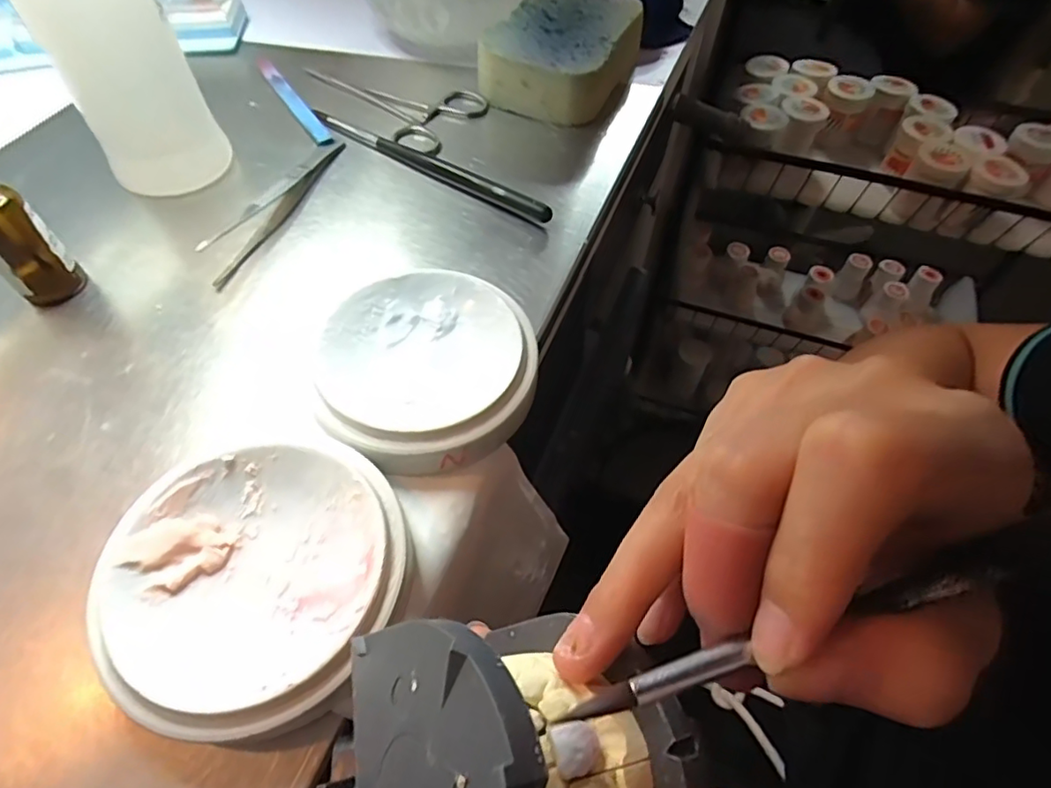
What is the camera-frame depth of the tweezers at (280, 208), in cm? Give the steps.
Edges: (344, 144), (212, 286)
True span across the line of sight ≈ 10.0 cm
Apparent span = √((344 − 212)² + (286 − 144)²) = 194 px
Focal length ≈ 570 px
Depth = focal length × true span ÷ apparent span = 570 × 10.0 ÷ 194 = 29.4 cm
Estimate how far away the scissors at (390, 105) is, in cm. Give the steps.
Edges: (308, 75), (486, 100)
True span across the line of sight ≈ 11.2 cm
Apparent span = √((486 − 308)² + (100 − 75)²) = 180 px
Depth = focal length × true span ÷ apparent span = 570 × 11.2 ÷ 180 = 35.5 cm
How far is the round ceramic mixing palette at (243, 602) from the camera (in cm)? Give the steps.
Edges: (88, 590), (401, 590)
True span across the line of sight ≈ 10.0 cm
Apparent span = 401 − 88 = 313 px
Depth = focal length × true span ÷ apparent span = 570 × 10.0 ÷ 313 = 18.2 cm
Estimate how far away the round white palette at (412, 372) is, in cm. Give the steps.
Edges: (312, 372), (537, 372)
True span across the line of sight ≈ 9.0 cm
Apparent span = 537 − 312 = 225 px
Depth = focal length × true span ÷ apparent span = 570 × 9.0 ÷ 225 = 22.8 cm
